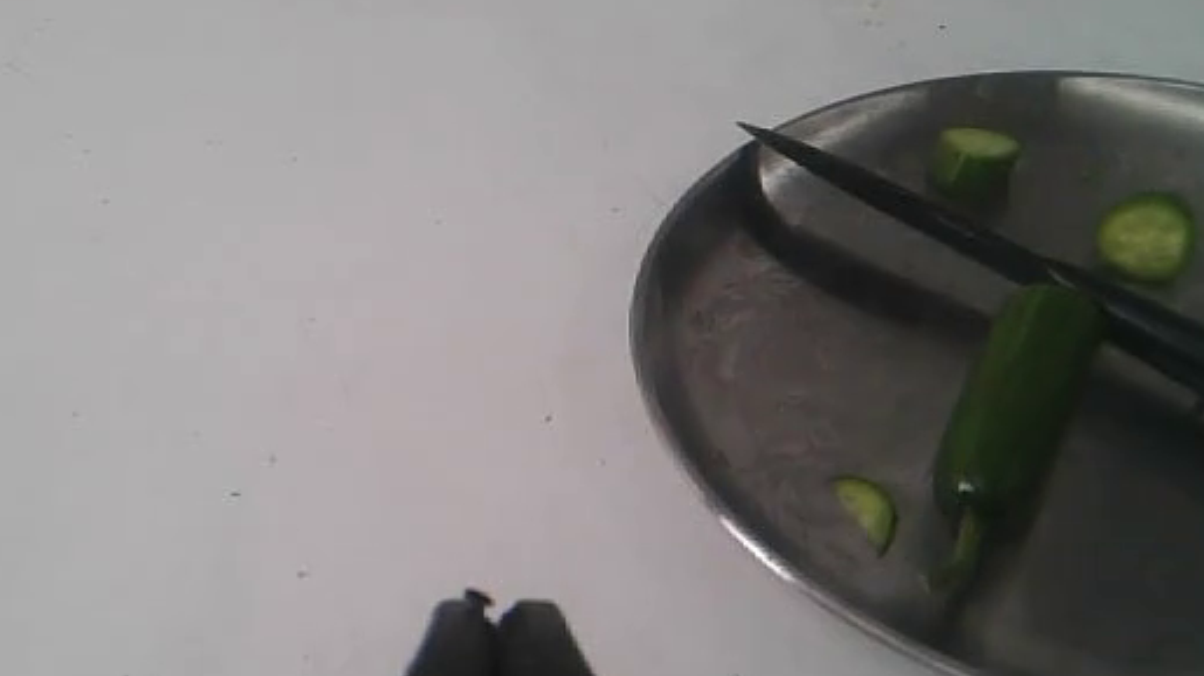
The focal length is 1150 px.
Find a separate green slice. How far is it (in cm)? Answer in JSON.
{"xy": [866, 501], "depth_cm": 29.1}
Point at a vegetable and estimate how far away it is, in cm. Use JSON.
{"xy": [1011, 417], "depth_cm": 28.5}
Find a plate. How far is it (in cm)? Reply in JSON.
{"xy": [807, 335], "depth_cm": 34.2}
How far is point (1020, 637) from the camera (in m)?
0.258
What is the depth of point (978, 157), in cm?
38.3
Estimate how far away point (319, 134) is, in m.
0.465
